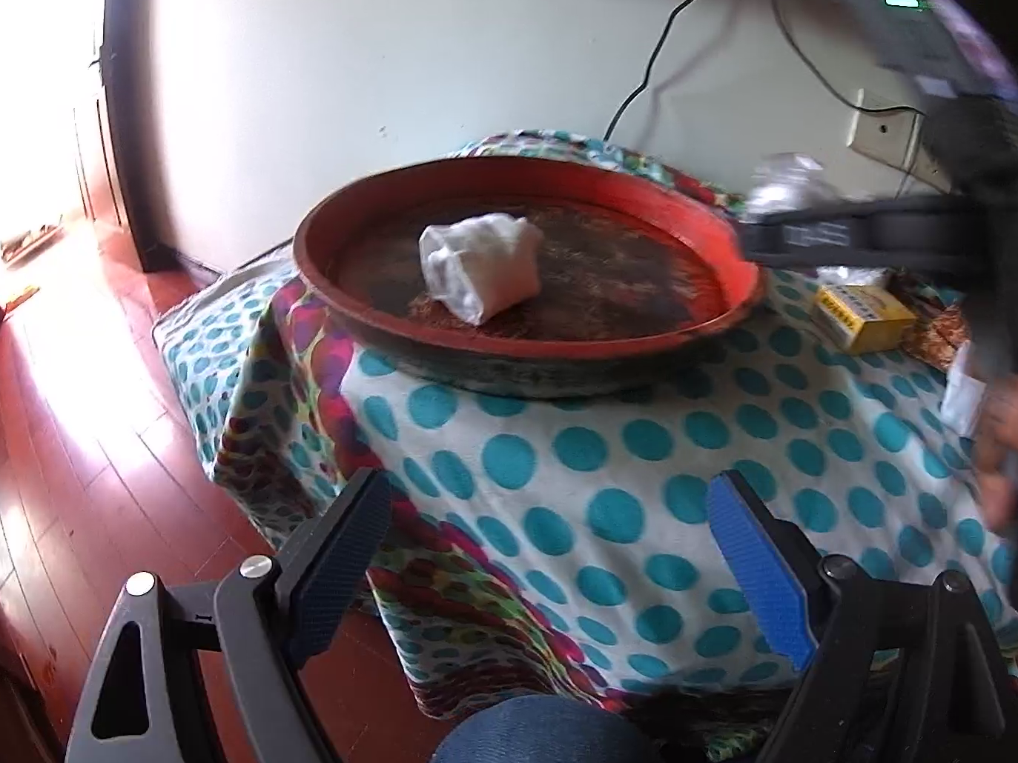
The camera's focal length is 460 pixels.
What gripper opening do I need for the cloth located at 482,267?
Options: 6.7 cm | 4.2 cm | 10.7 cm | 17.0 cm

6.7 cm

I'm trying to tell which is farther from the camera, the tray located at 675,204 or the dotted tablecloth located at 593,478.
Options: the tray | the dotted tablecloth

the tray

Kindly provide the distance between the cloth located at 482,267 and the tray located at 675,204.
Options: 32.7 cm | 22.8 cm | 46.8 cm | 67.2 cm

22.8 cm

